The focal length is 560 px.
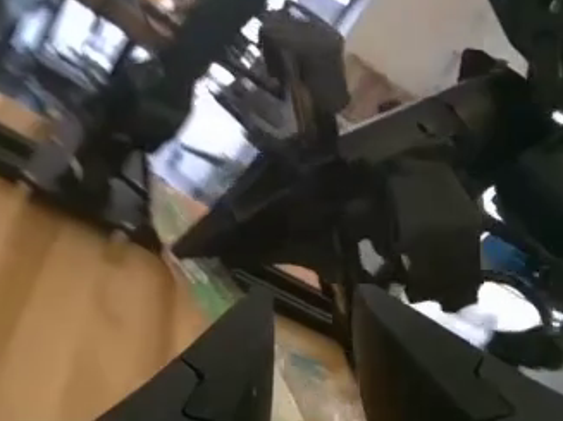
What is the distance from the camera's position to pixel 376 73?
460.0 centimetres

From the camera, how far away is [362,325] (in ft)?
0.32

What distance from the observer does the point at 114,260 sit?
1.823 ft

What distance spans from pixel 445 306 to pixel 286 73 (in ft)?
0.42

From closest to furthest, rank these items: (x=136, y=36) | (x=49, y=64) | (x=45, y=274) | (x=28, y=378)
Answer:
(x=28, y=378) → (x=45, y=274) → (x=136, y=36) → (x=49, y=64)

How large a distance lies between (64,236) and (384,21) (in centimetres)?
435.6

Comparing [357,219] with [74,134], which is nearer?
[357,219]

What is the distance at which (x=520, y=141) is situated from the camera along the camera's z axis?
0.29m

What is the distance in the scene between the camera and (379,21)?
14.676 feet

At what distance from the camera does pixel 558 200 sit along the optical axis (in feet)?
0.85

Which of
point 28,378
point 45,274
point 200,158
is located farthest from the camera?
point 200,158

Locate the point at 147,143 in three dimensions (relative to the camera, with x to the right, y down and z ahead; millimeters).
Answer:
(-137, -69, 563)

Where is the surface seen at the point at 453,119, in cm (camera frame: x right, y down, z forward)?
(8.8, -4.7, 28.6)

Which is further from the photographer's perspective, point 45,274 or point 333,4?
point 333,4

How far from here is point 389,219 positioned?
26.1 cm

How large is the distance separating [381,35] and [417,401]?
4.73 metres

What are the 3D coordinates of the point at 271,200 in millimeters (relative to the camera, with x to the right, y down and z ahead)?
(-5, -5, 269)

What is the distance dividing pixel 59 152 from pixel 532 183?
0.49 metres

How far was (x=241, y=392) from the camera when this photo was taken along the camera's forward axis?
0.07m

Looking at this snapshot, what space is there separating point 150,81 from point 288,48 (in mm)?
318

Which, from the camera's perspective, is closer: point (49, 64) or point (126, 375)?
point (126, 375)

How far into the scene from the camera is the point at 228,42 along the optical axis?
1.655ft

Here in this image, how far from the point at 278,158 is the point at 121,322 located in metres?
0.28
